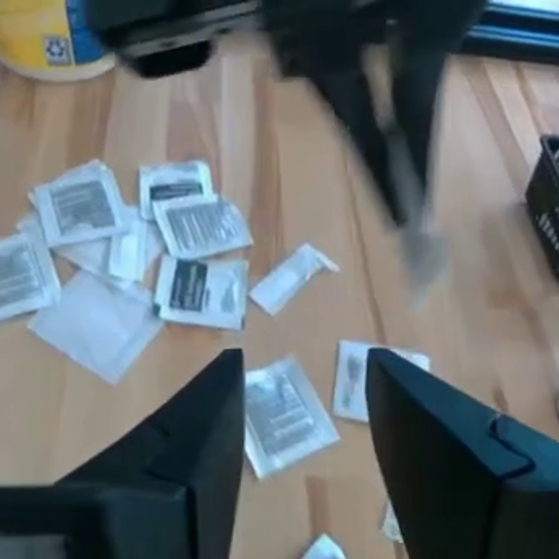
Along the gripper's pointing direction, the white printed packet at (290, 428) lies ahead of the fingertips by 6in.
